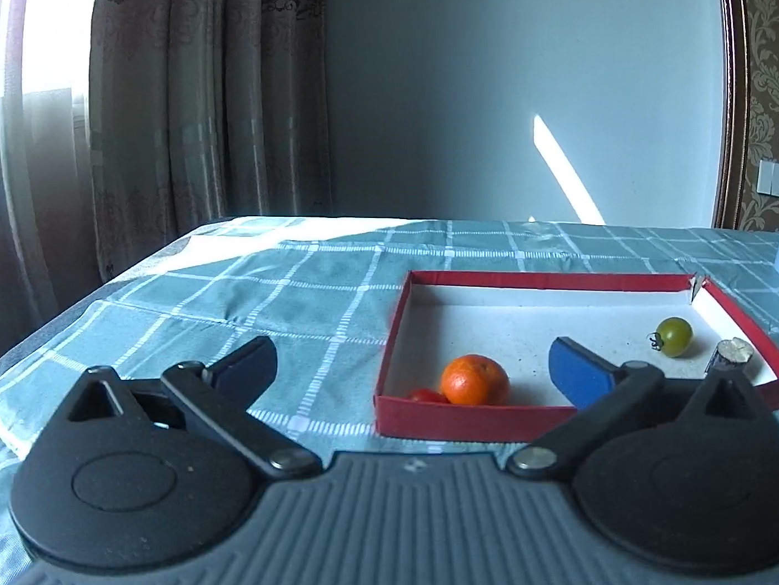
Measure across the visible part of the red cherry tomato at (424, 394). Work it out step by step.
Real span ≈ 2.2 cm
Opposite edges: (408, 394), (444, 396)
Span in pixels = √((444 - 408)² + (396 - 394)²) = 36 px
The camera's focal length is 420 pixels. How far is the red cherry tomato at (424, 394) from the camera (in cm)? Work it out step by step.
Distance from the camera = focal length · real span / span in pixels = 420 · 2.2 / 36 = 25.7 cm
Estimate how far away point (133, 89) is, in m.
0.697
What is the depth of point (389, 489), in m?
0.054
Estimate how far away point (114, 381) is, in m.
0.075
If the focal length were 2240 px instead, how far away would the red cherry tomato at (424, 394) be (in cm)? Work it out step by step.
Distance from the camera = focal length · real span / span in pixels = 2240 · 2.2 / 36 = 136.9 cm
